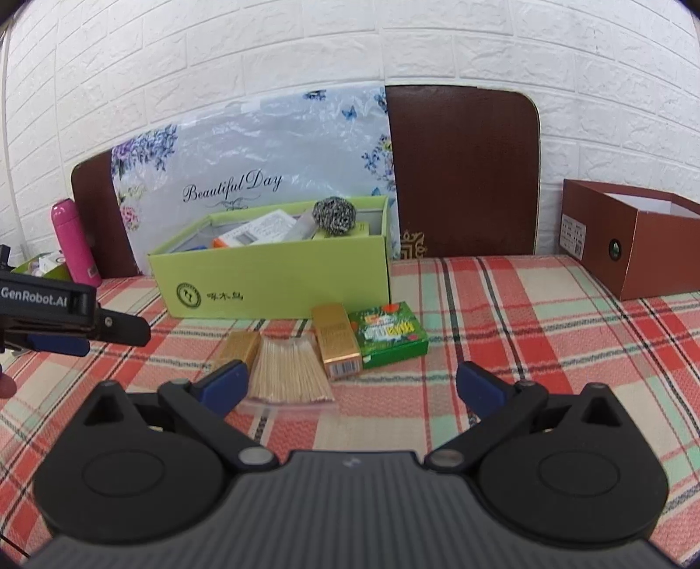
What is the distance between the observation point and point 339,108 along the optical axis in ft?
1.278

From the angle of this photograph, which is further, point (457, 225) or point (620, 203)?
point (457, 225)

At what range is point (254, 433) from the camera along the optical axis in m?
0.217

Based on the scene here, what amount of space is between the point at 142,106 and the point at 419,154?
47.7cm

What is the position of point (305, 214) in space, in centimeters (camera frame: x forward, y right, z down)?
(42.8, -6.0, -9.2)

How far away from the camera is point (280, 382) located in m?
0.254

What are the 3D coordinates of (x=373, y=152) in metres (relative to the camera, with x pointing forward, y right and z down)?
(0.411, 0.030, -0.175)

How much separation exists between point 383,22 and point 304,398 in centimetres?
47.1

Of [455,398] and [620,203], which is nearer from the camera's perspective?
[455,398]

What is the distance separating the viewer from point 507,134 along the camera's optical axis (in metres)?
0.375

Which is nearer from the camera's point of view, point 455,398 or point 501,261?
point 455,398

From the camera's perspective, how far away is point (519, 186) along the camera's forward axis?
40.3cm

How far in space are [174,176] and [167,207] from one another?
0.057m

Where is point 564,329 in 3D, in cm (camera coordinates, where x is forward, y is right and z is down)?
(27.5, 21.5, 4.7)

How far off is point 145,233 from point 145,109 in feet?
0.745

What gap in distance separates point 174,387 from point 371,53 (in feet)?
1.503

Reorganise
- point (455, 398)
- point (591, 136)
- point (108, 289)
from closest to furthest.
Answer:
point (455, 398) → point (591, 136) → point (108, 289)

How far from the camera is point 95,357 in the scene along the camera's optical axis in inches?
12.05

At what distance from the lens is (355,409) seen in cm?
23.6

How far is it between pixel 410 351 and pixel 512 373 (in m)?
0.092

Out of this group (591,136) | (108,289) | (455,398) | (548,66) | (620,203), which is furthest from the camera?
(108,289)

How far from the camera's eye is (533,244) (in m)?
0.435

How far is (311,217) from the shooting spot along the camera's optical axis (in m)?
0.425
